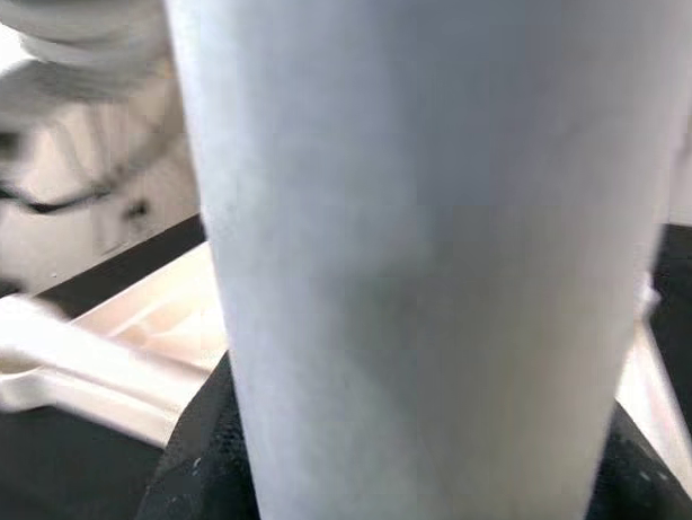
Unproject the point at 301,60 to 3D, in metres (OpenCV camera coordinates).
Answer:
(-0.004, -0.018, 0.040)

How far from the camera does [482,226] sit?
43mm

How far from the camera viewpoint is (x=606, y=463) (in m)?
0.07

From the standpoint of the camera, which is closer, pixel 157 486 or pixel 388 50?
pixel 388 50

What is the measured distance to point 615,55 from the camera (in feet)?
0.13

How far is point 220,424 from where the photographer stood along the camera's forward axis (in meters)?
0.07

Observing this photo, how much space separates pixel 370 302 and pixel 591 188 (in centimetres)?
2.5

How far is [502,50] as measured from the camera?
0.04 meters

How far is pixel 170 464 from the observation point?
63mm

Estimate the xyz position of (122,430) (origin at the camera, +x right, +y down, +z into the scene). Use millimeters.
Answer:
(-165, 126, 329)

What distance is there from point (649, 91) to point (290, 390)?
1.96 inches

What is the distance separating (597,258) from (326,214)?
29mm

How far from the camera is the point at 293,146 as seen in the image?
0.04 metres

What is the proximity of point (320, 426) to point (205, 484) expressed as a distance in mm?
19

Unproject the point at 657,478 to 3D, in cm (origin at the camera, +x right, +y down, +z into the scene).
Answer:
(4.4, 3.1, 6.2)

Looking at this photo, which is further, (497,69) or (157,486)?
(157,486)

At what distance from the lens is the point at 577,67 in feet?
0.13

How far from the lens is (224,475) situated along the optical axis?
0.203 feet

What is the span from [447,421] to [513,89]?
0.04 m

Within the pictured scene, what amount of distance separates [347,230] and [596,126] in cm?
2.5
